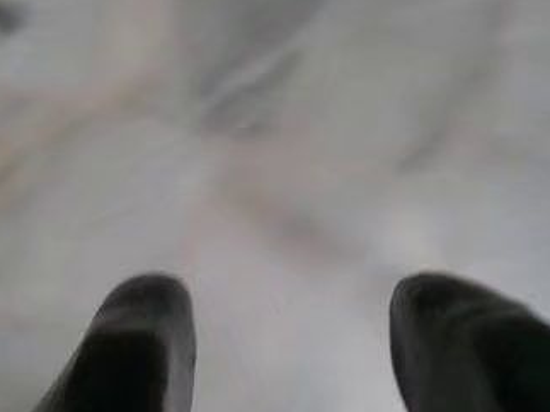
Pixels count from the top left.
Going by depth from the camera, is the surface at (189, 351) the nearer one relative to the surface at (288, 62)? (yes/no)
yes
